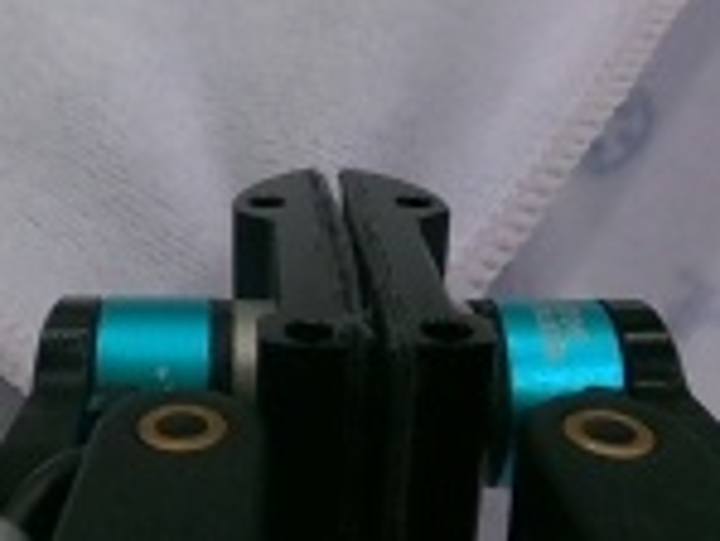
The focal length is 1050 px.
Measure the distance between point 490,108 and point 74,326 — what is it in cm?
9.6

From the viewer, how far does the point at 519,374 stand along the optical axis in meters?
0.087

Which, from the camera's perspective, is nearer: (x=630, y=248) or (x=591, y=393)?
(x=591, y=393)

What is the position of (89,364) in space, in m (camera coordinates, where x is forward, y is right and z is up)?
(0.084, -0.022, -0.008)

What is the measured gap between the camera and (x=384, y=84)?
16.5 centimetres

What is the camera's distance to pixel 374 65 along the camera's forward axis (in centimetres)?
16.6

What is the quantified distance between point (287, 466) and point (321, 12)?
0.104m

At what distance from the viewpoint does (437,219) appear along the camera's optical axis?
108 mm

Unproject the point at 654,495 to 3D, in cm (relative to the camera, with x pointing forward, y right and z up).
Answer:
(7.0, 1.8, -1.4)

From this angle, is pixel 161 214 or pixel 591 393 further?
pixel 161 214

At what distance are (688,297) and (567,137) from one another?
0.028 m

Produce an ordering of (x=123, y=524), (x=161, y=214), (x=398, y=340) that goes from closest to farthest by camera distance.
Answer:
(x=123, y=524) < (x=398, y=340) < (x=161, y=214)

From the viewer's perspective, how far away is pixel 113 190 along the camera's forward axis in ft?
0.478

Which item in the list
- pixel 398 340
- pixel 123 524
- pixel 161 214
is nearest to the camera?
pixel 123 524

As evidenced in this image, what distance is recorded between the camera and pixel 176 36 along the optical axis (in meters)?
0.165

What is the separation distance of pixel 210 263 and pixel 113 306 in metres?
0.051

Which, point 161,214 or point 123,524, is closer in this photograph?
point 123,524

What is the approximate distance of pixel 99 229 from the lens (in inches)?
5.57

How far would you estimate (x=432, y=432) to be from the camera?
0.083 meters

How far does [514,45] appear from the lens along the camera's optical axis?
0.566 feet

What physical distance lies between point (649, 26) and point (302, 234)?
91mm

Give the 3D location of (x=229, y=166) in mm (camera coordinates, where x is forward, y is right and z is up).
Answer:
(152, -19, 15)
